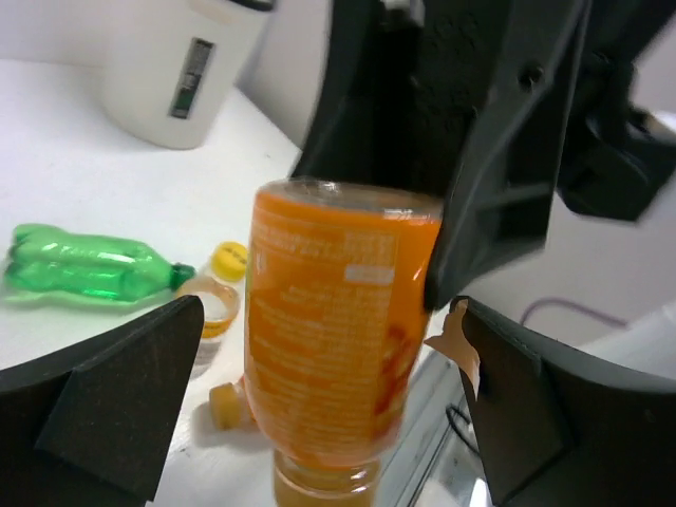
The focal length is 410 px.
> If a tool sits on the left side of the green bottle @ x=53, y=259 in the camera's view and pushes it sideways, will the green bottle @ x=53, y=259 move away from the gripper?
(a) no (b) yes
a
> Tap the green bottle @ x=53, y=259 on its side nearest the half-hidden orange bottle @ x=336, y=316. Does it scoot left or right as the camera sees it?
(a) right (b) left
b
